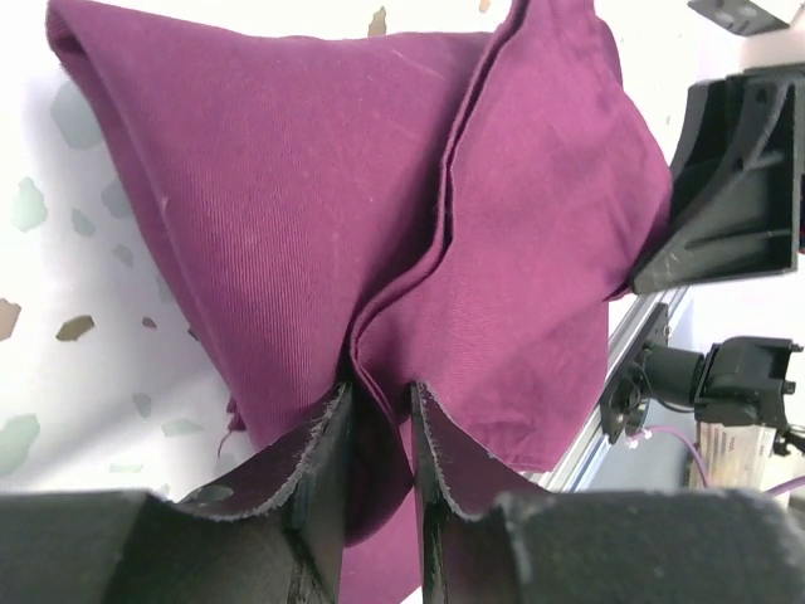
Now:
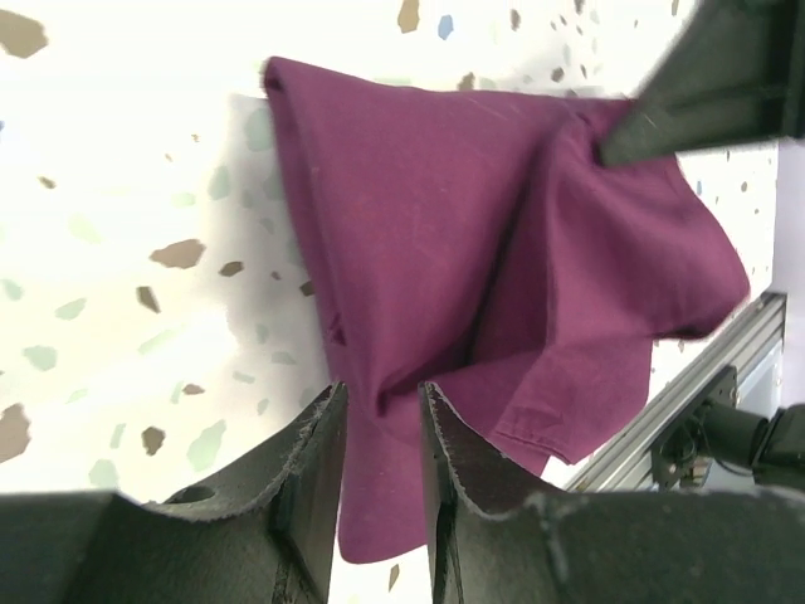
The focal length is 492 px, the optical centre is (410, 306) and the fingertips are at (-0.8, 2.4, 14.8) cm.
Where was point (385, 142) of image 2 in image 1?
[276, 140]
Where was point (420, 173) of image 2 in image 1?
[335, 179]
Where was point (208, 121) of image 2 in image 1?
out of view
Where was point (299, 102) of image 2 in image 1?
[119, 84]
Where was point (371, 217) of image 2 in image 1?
[267, 266]
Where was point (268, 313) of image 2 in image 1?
[147, 377]
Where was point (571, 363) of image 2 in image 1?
[534, 352]
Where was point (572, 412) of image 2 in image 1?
[542, 411]
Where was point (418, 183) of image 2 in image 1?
[333, 195]
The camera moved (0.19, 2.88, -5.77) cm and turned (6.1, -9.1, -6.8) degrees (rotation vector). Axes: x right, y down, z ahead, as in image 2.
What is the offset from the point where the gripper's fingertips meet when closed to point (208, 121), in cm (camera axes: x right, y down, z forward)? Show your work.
Same point in image 1: out of view, so can't triangulate
Estimated depth ≈ 20.1 cm
Right of the camera ≈ -8.4 cm
Down from the camera ≈ -7.6 cm
Offset = (right, down, depth) − fingertips = (-8.4, -7.6, 20.1) − (-0.8, 2.4, 14.8) = (-7.6, -10.0, 5.3) cm
Between the fingers? no
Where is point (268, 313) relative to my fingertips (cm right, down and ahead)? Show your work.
Same point in image 1: (147, 377)
Lens distortion: small
Corrected for the turn = (147, 377) rotated by (-6.1, 9.1, 6.8) degrees = (228, 399)
Shift in y = 399 − 313 = 86 px
Pixels from centre = 399 − 306 = 93 px
Depth = (focal length × move down − pixels from centre × move ahead) / shift = (492 × 2.88 − 93 × (-5.77)) / 86 = (1416.96 − (-536.61)) / 86 = 1953.57 / 86 = 22.7 cm
Right of the camera = (x − centre x) × depth / focal length = (268 − 410) × 22.7 / 492 = -6.6 cm
Down from the camera = (y − centre y) × depth / focal length = (313 − 306) × 22.7 / 492 = 0.3 cm
Offset = (right, down, depth) − fingertips = (-6.6, 0.3, 22.7) − (-0.8, 2.4, 14.8) = (-5.8, -2.1, 7.9) cm
Between the fingers? no
